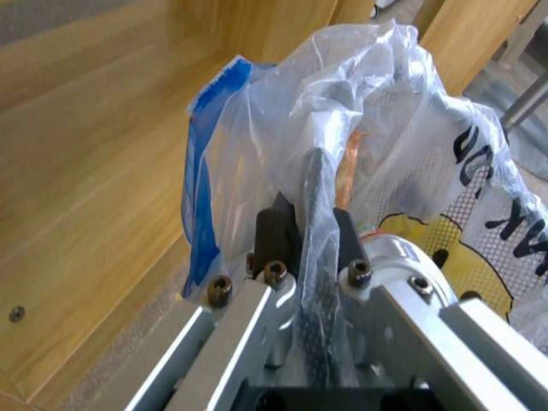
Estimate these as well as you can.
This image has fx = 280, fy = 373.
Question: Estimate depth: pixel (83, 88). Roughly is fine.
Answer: 0.48 meters

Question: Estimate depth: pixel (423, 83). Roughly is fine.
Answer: 0.20 meters

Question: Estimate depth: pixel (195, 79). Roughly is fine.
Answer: 0.60 meters

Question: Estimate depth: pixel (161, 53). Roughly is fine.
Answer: 0.59 meters

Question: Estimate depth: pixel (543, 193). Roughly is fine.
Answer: 1.07 meters

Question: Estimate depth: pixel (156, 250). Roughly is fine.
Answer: 0.41 meters

